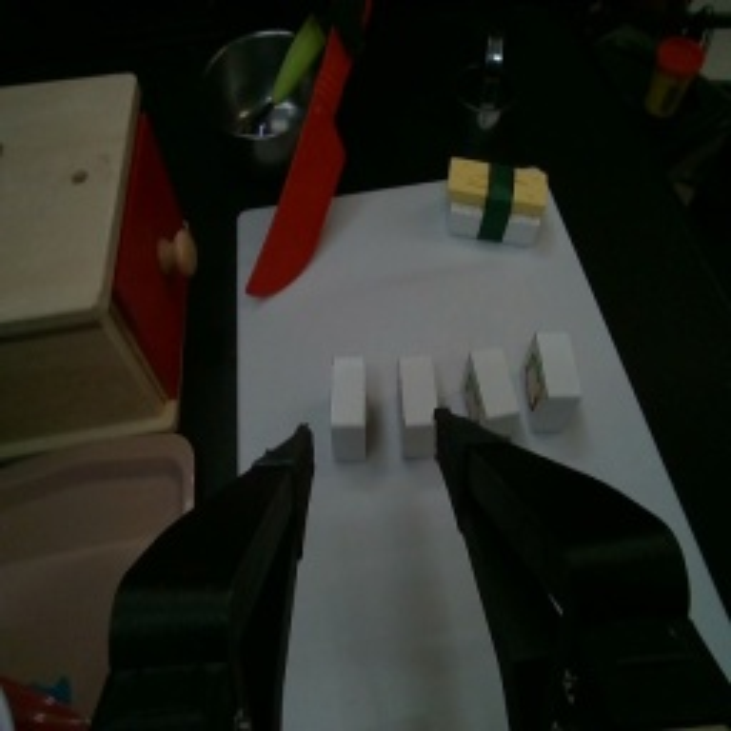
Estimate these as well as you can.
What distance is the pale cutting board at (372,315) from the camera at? 34.2 centimeters.
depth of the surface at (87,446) 29.4 centimeters.
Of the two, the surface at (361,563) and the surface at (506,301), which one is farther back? The surface at (506,301).
